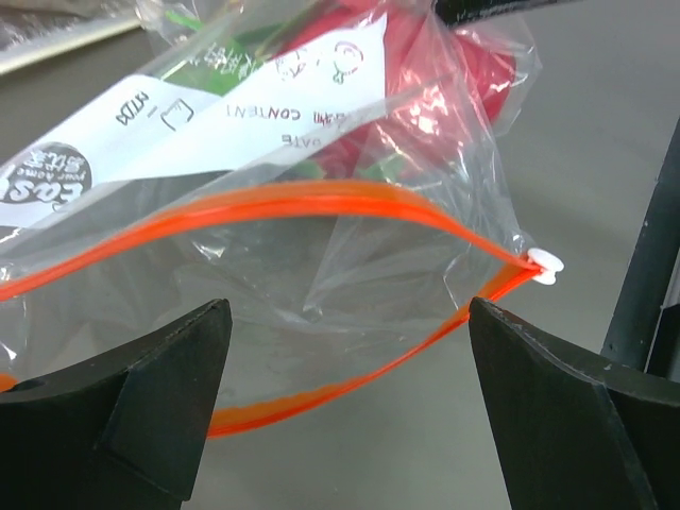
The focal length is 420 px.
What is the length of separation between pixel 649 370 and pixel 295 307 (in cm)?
21.5

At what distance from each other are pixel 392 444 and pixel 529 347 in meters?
0.142

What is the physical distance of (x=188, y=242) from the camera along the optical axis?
0.778ft

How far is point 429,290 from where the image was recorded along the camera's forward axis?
0.794 feet

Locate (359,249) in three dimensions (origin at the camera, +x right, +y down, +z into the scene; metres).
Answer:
(0.008, -0.004, 0.243)

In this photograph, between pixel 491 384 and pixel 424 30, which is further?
pixel 424 30

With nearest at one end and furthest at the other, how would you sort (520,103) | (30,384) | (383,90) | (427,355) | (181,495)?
(30,384) → (181,495) → (383,90) → (427,355) → (520,103)

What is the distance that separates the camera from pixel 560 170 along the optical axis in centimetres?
28.1

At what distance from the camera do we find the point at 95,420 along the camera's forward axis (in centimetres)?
7.2

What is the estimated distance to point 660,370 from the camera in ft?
0.803

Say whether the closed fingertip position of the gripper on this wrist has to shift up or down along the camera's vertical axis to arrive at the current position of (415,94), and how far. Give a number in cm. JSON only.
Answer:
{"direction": "up", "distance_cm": 8.8}

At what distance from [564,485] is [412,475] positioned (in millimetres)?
146

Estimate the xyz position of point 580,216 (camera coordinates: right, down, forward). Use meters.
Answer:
(0.155, -0.026, 0.272)

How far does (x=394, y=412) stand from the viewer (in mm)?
221

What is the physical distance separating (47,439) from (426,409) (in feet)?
0.634

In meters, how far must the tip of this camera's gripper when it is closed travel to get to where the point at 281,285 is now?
0.094

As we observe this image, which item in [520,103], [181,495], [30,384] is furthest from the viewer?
[520,103]

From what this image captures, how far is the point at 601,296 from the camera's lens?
0.839 feet

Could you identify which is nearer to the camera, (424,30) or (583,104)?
(424,30)

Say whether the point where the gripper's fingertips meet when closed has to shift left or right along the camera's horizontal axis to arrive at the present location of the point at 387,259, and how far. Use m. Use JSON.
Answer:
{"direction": "right", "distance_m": 0.023}

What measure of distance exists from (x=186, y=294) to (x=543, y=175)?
23.9 centimetres

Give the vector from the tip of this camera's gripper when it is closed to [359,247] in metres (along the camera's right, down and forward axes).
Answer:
(0.007, -0.024, 0.094)

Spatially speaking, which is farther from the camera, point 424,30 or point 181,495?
point 424,30

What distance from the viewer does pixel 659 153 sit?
0.970ft

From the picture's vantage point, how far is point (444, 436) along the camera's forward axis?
8.67 inches

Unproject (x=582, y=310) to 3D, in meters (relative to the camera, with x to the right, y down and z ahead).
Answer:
(0.145, 0.034, 0.252)
